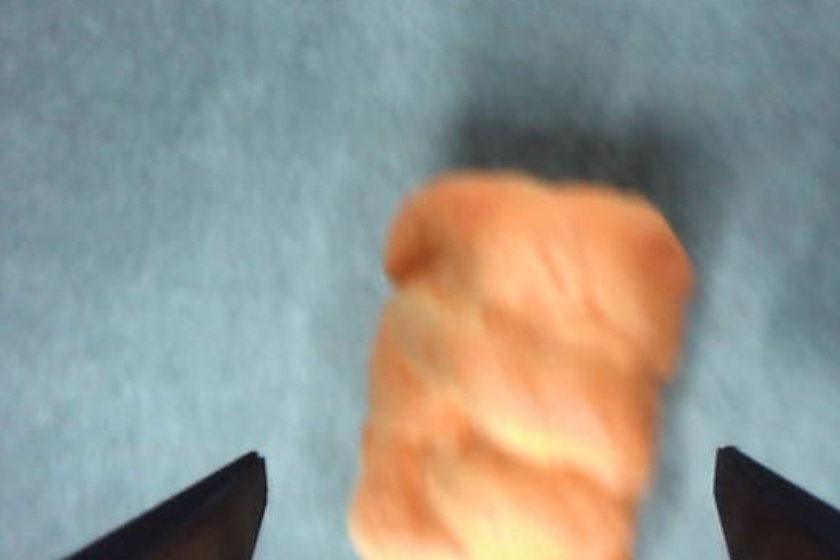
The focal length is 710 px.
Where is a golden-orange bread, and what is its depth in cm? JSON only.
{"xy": [516, 433], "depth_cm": 11.4}
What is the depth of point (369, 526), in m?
0.126
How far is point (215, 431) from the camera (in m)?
0.176
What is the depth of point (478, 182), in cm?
12.4
